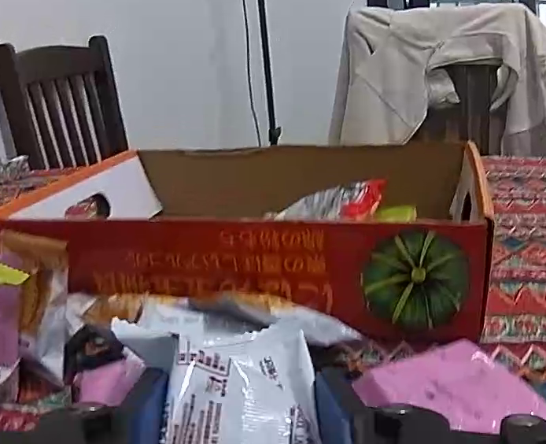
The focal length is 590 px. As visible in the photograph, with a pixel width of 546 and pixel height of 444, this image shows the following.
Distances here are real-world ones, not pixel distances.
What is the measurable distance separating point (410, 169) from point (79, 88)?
0.95 m

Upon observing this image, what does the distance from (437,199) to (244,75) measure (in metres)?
1.67

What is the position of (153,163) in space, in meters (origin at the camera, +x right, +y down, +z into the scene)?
(-0.119, -0.059, 0.578)

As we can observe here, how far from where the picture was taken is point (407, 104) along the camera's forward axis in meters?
1.26

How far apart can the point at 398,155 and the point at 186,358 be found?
15.82 inches

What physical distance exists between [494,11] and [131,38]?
36.94 inches

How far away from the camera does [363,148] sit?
51.1 cm

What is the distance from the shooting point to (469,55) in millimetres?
1197

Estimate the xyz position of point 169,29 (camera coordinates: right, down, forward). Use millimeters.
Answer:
(-318, -604, 1748)

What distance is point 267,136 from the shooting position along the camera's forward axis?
1.95 meters

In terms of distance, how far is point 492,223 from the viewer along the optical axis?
0.939 feet

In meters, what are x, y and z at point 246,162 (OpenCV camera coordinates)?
(-0.025, -0.056, 0.550)

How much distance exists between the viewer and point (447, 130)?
4.158 feet

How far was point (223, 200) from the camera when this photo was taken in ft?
1.86

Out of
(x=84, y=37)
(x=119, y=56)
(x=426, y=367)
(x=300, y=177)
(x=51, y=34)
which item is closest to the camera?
(x=426, y=367)

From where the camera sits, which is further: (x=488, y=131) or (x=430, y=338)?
(x=488, y=131)

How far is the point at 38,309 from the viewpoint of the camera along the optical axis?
0.28 m

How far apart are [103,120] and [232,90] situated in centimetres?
84.2

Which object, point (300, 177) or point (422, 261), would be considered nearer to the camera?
point (422, 261)

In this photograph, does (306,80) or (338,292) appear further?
(306,80)

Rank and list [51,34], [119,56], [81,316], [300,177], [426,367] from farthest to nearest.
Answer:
1. [119,56]
2. [51,34]
3. [300,177]
4. [81,316]
5. [426,367]

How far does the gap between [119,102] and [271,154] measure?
0.93 m

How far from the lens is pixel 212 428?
12.0cm
